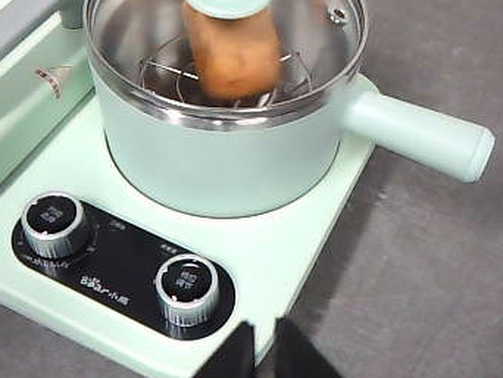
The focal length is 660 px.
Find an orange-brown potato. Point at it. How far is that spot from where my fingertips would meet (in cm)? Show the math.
Where the fingertips would meet: at (267, 342), depth ≈ 12.3 cm
Orange-brown potato: at (236, 52), depth ≈ 36.8 cm
Forward = object depth - fingertip depth = 36.8 - 12.3 = 24.5 cm
Right of the fingertips ≈ -1.5 cm
Down from the fingertips ≈ -10.2 cm
Distance = √(forward² + right² + down²) = √(24.5² + (-1.5)² + (-10.2)²) = 26.6 cm
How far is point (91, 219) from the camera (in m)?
0.383
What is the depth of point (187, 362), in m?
0.337
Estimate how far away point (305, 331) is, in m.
0.411
